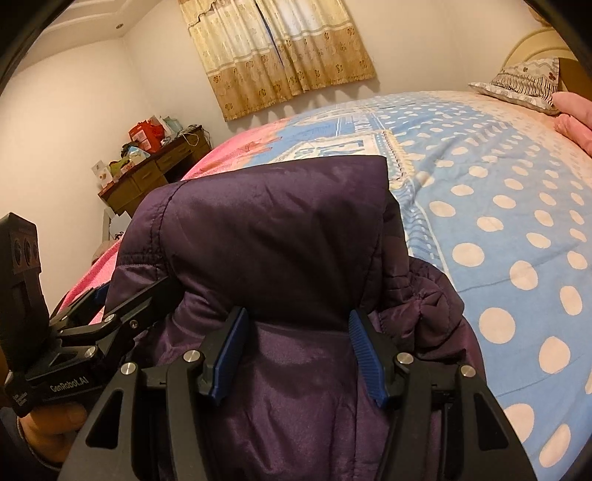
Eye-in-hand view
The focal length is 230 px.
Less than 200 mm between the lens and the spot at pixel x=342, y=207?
Yes
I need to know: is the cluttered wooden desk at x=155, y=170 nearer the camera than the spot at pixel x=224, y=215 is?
No
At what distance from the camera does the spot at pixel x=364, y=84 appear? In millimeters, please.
~1449 mm
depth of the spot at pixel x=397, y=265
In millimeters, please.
~106 mm
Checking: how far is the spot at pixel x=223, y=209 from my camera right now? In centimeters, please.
~11 cm
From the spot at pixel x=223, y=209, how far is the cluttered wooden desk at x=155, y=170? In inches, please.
~72 in
